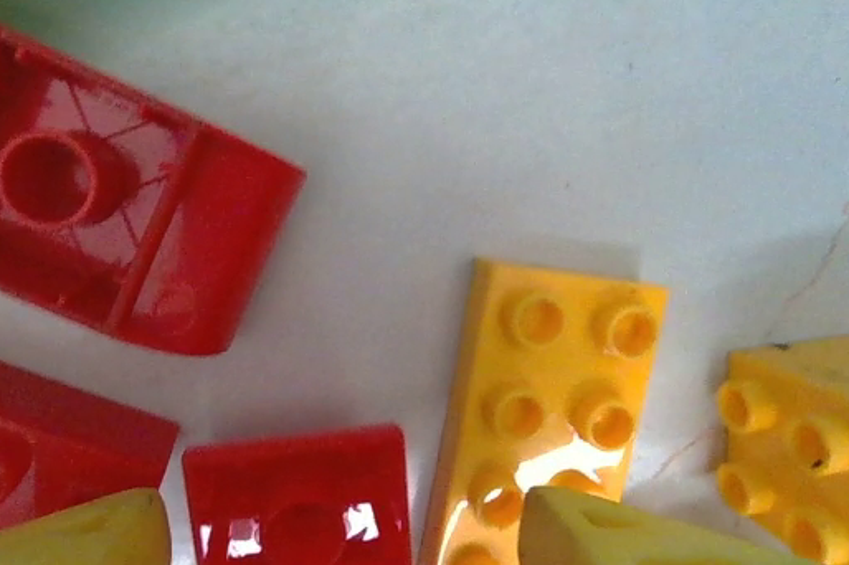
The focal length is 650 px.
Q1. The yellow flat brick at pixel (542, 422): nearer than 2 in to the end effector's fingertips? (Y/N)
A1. Y.

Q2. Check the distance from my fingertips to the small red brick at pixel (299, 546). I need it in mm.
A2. Roughly 9 mm.

